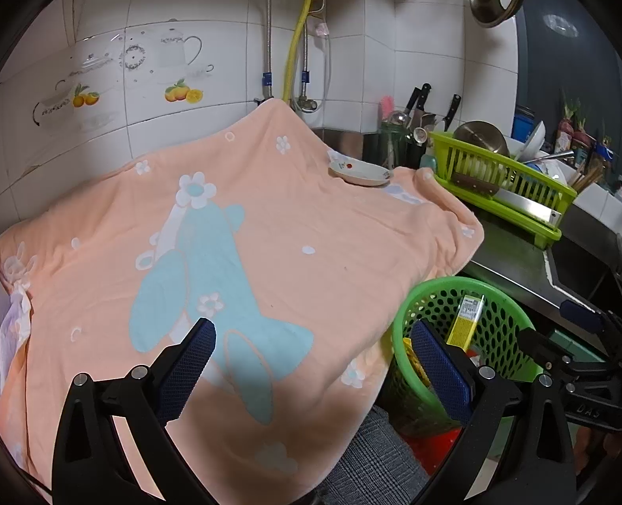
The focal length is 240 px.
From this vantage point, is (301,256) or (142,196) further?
(142,196)

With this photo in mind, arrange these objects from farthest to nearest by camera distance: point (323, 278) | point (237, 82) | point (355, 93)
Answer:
1. point (355, 93)
2. point (237, 82)
3. point (323, 278)

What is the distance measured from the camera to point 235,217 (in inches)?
18.32

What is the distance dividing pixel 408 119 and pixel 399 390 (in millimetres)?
750

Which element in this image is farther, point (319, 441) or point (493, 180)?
point (493, 180)

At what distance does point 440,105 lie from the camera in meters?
0.68

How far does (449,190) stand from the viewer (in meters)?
0.54

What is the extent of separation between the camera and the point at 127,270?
32.1cm

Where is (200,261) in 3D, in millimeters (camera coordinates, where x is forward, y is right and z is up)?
(350, -171, -14)

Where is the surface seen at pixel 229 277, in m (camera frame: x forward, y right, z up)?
(0.323, -0.112, -0.035)

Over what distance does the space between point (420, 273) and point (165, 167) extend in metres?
0.55

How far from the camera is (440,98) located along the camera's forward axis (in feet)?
2.15

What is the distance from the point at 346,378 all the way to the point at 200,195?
19.24 inches

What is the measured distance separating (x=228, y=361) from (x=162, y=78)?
578mm

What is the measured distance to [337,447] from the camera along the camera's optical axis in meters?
0.18

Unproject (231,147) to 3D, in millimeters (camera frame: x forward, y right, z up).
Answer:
(548, -200, 262)

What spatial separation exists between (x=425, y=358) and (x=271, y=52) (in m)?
0.75

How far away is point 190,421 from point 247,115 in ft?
2.13

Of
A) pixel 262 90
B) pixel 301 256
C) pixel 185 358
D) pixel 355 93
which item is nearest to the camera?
pixel 185 358

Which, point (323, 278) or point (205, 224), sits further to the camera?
point (205, 224)

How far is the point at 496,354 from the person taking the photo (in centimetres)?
33.3

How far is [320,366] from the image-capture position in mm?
220

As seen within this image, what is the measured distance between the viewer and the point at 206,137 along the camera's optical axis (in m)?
0.52
